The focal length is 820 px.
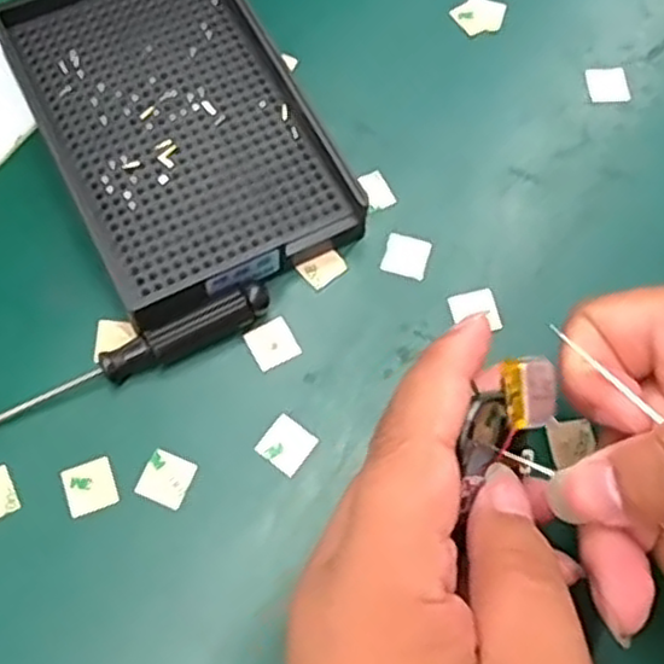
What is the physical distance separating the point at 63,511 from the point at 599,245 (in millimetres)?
209

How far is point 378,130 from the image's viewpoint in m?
0.315

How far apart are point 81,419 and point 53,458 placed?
0.049ft

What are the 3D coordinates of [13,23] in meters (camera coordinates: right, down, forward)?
(-0.120, -0.117, 0.304)

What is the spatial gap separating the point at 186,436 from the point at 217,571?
4.4 cm

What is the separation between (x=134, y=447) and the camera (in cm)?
27.0

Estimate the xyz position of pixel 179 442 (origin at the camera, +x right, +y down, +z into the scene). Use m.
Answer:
(-0.050, 0.036, 0.271)

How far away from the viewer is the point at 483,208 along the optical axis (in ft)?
1.010

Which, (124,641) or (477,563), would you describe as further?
(124,641)

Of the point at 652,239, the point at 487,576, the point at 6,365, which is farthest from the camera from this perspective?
the point at 652,239

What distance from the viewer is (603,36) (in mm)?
342

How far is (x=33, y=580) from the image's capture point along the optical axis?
25.3 centimetres

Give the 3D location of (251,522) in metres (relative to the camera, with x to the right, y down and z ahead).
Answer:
(-0.026, 0.061, 0.265)

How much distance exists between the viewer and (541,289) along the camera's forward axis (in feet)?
0.973

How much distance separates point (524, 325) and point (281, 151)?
0.106 metres

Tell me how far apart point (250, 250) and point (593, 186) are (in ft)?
0.442

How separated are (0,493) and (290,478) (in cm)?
9.3

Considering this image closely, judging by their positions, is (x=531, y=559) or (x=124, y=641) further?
(x=124, y=641)

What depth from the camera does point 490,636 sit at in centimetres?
19.2

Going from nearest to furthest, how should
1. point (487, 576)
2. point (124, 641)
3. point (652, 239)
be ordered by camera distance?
1. point (487, 576)
2. point (124, 641)
3. point (652, 239)

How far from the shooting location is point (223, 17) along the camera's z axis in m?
0.315

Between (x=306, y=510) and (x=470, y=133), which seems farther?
(x=470, y=133)

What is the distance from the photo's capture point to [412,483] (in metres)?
0.196
